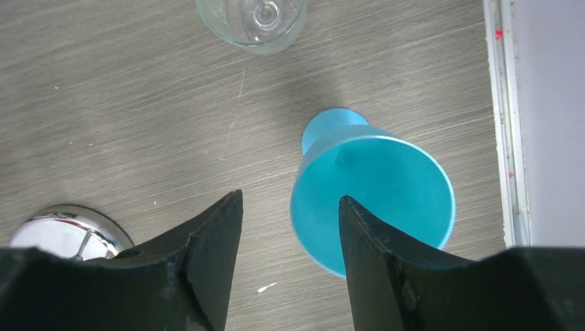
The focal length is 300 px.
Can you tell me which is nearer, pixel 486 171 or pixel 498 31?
pixel 498 31

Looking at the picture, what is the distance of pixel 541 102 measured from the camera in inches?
10.75

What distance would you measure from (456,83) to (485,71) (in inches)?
1.15

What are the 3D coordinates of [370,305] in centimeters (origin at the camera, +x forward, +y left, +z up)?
(8.6, -2.2, -4.0)

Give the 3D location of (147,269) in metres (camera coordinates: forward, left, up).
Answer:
(0.055, 0.027, -0.019)

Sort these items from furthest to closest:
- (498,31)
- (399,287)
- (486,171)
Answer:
1. (486,171)
2. (498,31)
3. (399,287)

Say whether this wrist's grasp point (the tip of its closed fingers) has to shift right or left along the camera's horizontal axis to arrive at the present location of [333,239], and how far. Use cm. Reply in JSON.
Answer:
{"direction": "right", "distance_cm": 2.7}

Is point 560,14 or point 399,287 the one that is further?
point 560,14

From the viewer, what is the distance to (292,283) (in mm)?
364

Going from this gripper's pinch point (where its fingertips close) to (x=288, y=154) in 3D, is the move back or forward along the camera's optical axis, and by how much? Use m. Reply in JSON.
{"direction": "forward", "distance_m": 0.170}

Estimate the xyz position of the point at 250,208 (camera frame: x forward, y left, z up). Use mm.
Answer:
(338, 49, -48)

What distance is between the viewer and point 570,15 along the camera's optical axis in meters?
0.23

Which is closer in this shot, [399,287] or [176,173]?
[399,287]

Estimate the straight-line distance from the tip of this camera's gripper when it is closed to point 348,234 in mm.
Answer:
39

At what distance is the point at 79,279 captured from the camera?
1.66 inches

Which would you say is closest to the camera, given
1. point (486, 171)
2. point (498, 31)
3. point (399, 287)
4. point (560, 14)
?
point (399, 287)

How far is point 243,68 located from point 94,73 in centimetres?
15.3

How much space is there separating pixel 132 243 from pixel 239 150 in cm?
17.5

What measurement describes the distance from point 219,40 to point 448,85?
0.757ft

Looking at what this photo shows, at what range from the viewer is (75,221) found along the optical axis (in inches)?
12.93

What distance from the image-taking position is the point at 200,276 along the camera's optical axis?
0.277 ft

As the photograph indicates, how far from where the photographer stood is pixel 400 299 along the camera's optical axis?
63 millimetres

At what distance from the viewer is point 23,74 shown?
0.994ft

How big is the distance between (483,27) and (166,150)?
1.117ft

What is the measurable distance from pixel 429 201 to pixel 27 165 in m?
0.41

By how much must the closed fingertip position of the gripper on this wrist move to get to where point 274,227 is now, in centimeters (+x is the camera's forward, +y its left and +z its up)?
(19.4, 2.0, -5.4)

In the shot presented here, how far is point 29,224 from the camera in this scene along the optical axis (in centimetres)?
32.8
